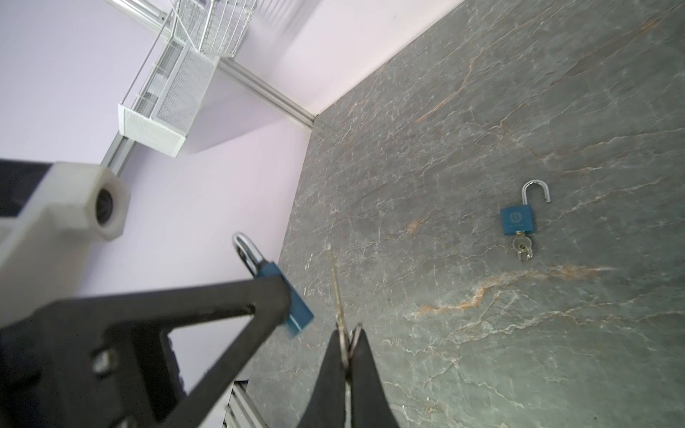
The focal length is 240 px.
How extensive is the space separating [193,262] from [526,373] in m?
0.62

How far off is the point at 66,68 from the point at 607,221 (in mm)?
854

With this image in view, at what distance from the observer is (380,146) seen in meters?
0.45

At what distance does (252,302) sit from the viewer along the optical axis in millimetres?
107

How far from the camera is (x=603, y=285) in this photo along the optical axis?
180 mm

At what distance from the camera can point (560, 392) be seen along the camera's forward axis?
17.9 centimetres

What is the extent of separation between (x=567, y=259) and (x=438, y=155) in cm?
18.3

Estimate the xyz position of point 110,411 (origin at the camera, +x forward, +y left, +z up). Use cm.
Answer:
(7.5, 7.4, -6.0)

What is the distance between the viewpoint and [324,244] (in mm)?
487

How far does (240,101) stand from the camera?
68.5 cm

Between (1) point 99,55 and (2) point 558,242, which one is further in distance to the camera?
(1) point 99,55

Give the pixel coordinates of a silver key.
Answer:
(335, 282)

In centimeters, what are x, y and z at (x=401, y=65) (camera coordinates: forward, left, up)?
(47.9, -10.8, 26.3)

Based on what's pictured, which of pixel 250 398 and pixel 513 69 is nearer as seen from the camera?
pixel 513 69

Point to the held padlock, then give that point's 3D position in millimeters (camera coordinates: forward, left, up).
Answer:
[298, 311], at (121, 24, -50)

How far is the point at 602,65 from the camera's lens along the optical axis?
0.22m

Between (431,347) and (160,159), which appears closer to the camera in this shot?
(431,347)

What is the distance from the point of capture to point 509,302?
0.22m

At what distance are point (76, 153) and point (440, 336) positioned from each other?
27.38 inches
